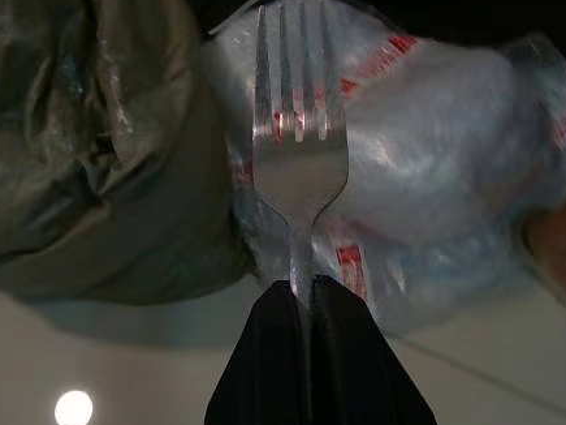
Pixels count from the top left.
| depth order the fork at (x=299, y=138) vs the spot at pixel (x=64, y=140) - farther | the spot at pixel (x=64, y=140) |
| depth order the spot at pixel (x=485, y=107) vs the spot at pixel (x=124, y=320) - farther | the spot at pixel (x=124, y=320) |
| depth order the spot at pixel (x=405, y=119) vs the spot at pixel (x=160, y=101) - farther | the spot at pixel (x=405, y=119) |
| depth of the spot at pixel (x=60, y=50) | 22 inches |
